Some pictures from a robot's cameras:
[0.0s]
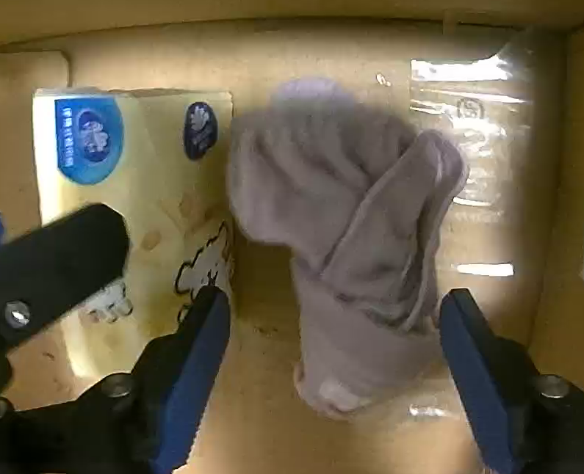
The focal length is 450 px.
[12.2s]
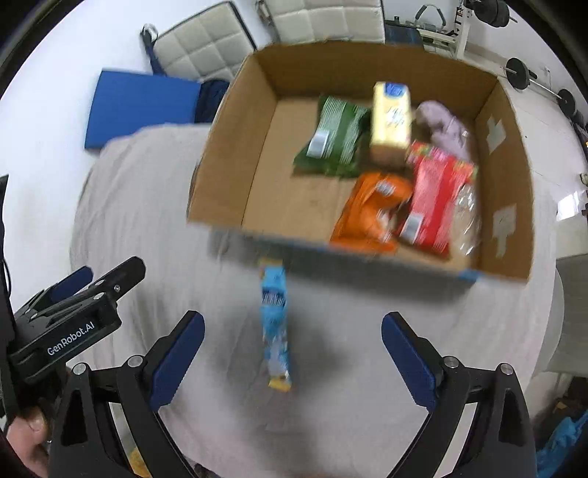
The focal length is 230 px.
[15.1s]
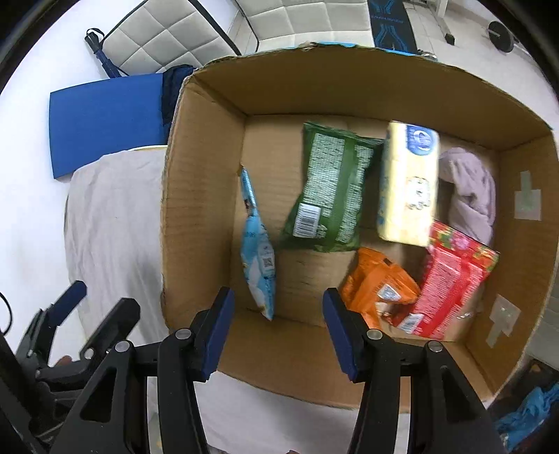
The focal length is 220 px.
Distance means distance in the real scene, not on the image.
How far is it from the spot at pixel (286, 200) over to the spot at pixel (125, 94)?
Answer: Around 65.3 cm.
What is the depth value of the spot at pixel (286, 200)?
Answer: Close to 21.7 cm.
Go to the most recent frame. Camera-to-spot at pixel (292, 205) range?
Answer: That's 21.5 cm.
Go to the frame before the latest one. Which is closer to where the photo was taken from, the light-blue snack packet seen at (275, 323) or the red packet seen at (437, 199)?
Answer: The red packet, by the look of it.
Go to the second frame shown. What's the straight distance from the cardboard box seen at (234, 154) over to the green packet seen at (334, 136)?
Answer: I get 11.8 cm.
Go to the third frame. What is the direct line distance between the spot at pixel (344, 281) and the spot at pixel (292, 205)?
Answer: roughly 9.4 cm
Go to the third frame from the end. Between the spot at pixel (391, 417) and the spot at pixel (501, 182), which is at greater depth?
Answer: The more distant is the spot at pixel (391, 417).
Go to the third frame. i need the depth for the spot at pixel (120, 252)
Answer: Roughly 32.3 cm from the viewpoint.
